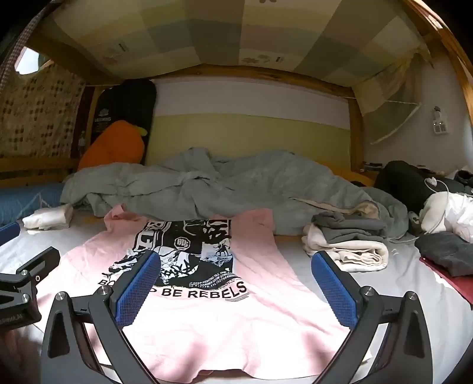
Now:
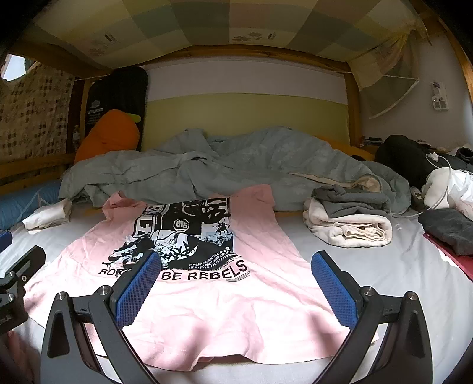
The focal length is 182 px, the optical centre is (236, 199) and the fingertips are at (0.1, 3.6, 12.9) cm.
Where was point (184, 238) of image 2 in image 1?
[185, 257]
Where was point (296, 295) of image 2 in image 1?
[294, 316]
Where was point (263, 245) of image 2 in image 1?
[263, 268]
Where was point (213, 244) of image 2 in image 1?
[213, 264]
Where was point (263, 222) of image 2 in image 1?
[263, 246]
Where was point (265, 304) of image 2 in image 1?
[264, 324]
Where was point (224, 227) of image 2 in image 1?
[224, 249]
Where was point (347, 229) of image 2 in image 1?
[344, 255]
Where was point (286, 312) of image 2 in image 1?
[283, 332]
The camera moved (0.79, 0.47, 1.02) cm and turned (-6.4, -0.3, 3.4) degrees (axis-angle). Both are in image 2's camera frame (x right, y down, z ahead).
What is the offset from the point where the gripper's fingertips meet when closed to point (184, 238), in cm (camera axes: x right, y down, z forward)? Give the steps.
In image 1: (185, 257)
Lens distortion: small
With the camera's turn undone = (185, 257) rotated by (6.4, 0.3, -3.4) degrees = (190, 238)
Parallax in x = 190 − 184 = 6 px, too small to triangulate
Depth by eye ≈ 31.1 cm
Right of the camera ≈ -9.1 cm
Down from the camera ≈ 7.0 cm
Offset = (right, down, depth) − fingertips = (-9.1, 7.0, 31.1) − (0.1, 3.6, 12.9) = (-9.2, 3.4, 18.2) cm
Is that point where the fingertips would close? no
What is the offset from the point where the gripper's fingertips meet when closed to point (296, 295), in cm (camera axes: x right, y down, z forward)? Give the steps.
In image 1: (294, 316)
Lens distortion: too large to triangulate
Depth by eye ≈ 16.5 cm
Right of the camera ≈ 6.4 cm
Down from the camera ≈ 10.1 cm
Offset = (right, down, depth) − fingertips = (6.4, 10.1, 16.5) − (0.1, 3.6, 12.9) = (6.3, 6.5, 3.6) cm
Is that point where the fingertips would close? no
